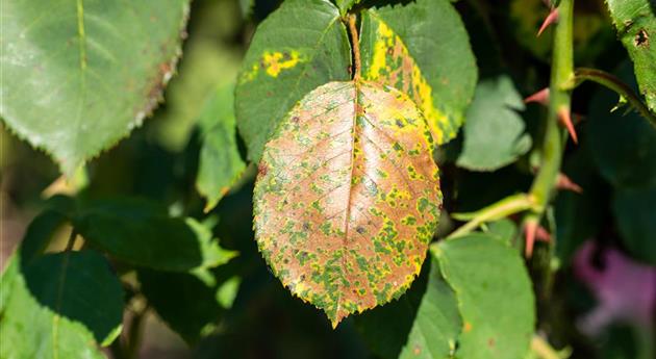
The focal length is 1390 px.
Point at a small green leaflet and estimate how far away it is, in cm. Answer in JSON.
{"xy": [219, 147], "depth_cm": 35.1}
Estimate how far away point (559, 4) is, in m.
0.32
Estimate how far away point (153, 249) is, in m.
0.35
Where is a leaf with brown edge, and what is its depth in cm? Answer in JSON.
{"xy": [348, 197], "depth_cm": 28.6}
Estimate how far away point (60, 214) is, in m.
0.36
